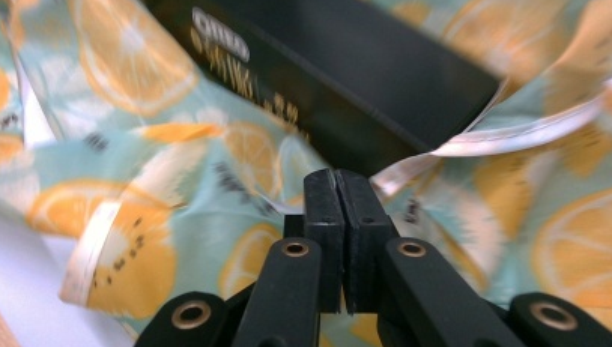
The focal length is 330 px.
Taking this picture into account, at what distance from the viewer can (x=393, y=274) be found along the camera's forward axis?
65 millimetres

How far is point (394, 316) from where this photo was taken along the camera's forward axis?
6.9cm

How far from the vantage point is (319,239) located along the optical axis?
77mm

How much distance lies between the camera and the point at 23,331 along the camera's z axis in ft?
0.384

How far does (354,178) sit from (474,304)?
0.176 ft

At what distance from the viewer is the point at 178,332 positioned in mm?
51

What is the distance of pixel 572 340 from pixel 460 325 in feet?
0.055

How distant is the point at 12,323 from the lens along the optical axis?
0.118 m

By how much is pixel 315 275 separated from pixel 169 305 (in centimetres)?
2.7

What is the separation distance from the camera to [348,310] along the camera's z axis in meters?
0.079

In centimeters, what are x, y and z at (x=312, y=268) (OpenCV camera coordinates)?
(0.1, 1.8, 6.4)

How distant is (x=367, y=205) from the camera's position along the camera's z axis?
0.085 meters

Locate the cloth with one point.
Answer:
(173,182)

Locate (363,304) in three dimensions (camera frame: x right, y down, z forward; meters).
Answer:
(0.014, 0.031, 0.078)

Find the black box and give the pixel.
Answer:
[348, 78]

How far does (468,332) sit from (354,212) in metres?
0.038
